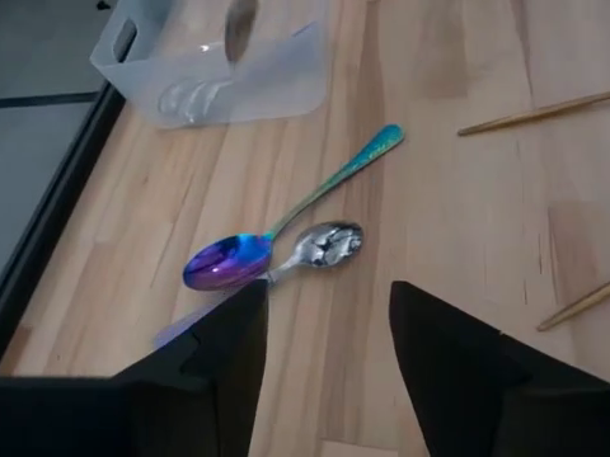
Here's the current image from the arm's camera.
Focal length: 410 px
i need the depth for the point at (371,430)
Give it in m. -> Approximately 0.231 m
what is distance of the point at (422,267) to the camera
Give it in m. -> Approximately 0.274 m
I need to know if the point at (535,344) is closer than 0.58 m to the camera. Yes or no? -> Yes
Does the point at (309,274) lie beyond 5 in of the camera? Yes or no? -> Yes
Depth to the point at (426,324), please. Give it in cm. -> Approximately 8.3 cm
